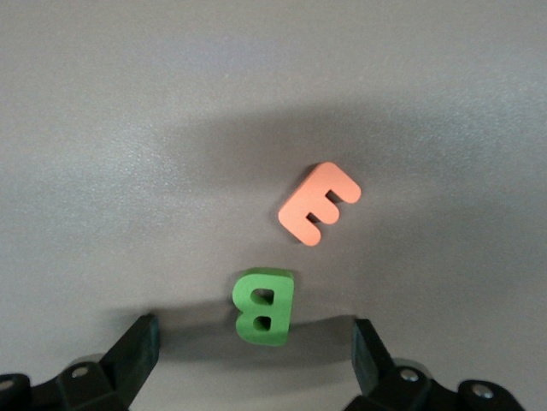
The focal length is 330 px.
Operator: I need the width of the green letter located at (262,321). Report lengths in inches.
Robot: 1.0
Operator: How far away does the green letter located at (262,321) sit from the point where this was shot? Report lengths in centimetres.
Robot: 14.8
